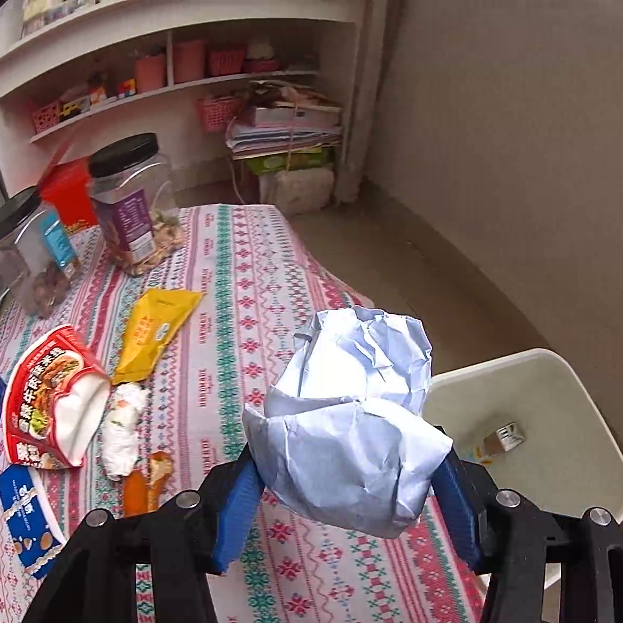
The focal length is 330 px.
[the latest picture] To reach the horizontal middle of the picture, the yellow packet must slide right.
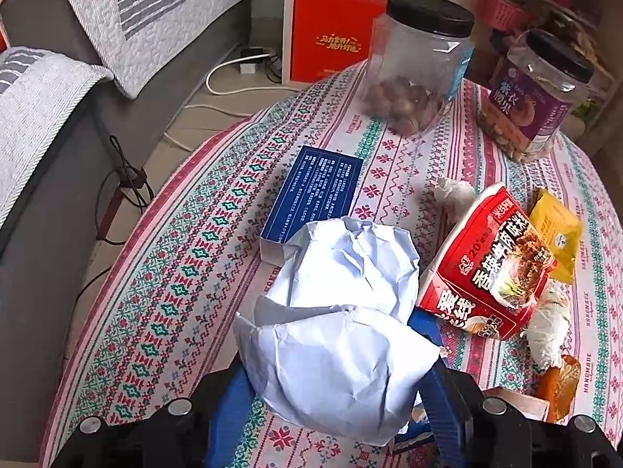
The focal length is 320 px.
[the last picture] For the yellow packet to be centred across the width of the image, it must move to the left.
